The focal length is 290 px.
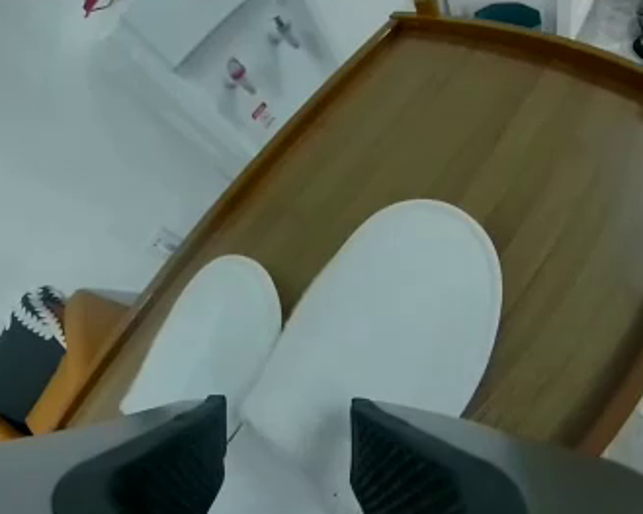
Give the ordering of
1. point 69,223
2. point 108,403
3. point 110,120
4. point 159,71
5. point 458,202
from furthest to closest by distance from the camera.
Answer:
1. point 69,223
2. point 110,120
3. point 159,71
4. point 108,403
5. point 458,202

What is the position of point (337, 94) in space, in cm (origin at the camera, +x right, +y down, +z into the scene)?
(1.7, -15.0, 25.5)

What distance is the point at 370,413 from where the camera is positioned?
0.098 m

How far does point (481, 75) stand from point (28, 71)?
0.738 meters

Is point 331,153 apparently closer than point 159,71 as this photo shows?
Yes

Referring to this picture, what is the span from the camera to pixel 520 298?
0.142m

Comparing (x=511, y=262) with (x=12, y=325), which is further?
(x=12, y=325)

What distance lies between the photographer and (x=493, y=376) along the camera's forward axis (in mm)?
134

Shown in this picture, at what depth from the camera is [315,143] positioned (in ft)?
0.800

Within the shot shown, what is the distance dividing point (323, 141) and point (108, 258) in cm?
74.4

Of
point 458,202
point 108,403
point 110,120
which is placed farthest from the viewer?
point 110,120

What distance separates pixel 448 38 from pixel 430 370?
27.8 cm

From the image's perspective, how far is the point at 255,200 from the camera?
247 millimetres

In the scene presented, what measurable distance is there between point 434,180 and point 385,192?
0.033 meters

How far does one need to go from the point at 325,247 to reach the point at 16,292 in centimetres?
88.1

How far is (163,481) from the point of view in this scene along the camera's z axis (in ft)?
0.206

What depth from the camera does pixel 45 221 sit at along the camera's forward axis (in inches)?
20.63

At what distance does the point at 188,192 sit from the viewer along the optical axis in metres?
0.740

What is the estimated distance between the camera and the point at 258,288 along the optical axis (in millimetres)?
195

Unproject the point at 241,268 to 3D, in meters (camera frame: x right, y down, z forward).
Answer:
(-0.058, 0.009, 0.208)

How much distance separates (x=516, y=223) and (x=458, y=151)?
0.208 ft

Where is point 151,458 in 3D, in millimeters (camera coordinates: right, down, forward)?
(-43, 53, 60)

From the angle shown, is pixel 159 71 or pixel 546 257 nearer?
pixel 546 257
